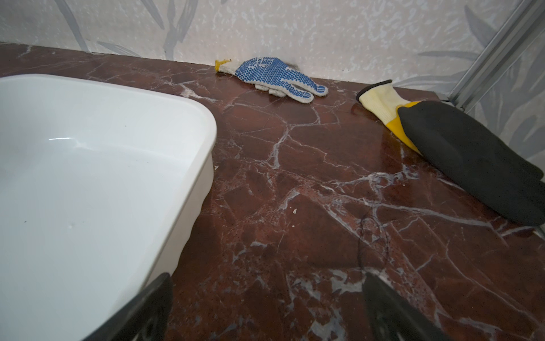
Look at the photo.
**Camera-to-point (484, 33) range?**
12.7 inches

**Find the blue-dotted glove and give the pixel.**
(277, 77)

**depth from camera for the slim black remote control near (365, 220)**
I can't tell, because I don't see any slim black remote control.

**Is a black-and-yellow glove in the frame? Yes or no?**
yes

